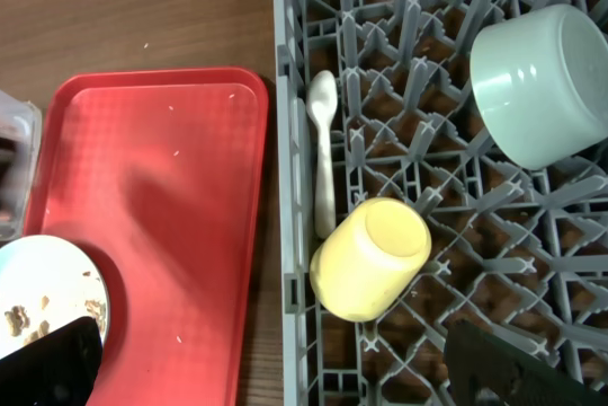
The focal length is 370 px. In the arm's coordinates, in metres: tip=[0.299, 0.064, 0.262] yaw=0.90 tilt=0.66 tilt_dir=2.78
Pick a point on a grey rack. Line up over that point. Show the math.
Grey rack: at (591, 283)
Going straight down, the gripper lands at: (330, 297)
Error right in the picture ≈ 0.204 m
Error up in the picture ≈ 0.012 m
Picture right, in the arm's axes = (cos(yaw), sin(yaw)) = (cos(0.90), sin(0.90)) = (0.622, 0.783)
Picture up, in the arm's axes = (-sin(yaw), cos(yaw)) = (-0.783, 0.622)
Move = error right × picture right + error up × picture up = 0.204 × (0.622, 0.783) + 0.012 × (-0.783, 0.622) = (0.117, 0.167) m
New position = tip + move = (0.299, 0.064) + (0.117, 0.167) = (0.416, 0.231) m
Length of the move = √(0.117² + 0.167²) = 0.204 m
Lined up before moving (within 0.02 m)? 0.204 ≥ 0.02, so no
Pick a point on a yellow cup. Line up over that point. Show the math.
Yellow cup: at (372, 259)
Going straight down, the gripper lands at: (330, 297)
Error right in the picture ≈ 0.031 m
Error up in the picture ≈ 0.026 m
Picture right, in the arm's axes = (cos(yaw), sin(yaw)) = (cos(0.90), sin(0.90)) = (0.622, 0.783)
Picture up, in the arm's axes = (-sin(yaw), cos(yaw)) = (-0.783, 0.622)
Move = error right × picture right + error up × picture up = 0.031 × (0.622, 0.783) + 0.026 × (-0.783, 0.622) = (-0.001, 0.040) m
New position = tip + move = (0.299, 0.064) + (-0.001, 0.040) = (0.298, 0.104) m
Length of the move = √((-0.001)² + 0.040²) = 0.040 m
Lined up before moving (within 0.02 m)? 0.040 ≥ 0.02, so no
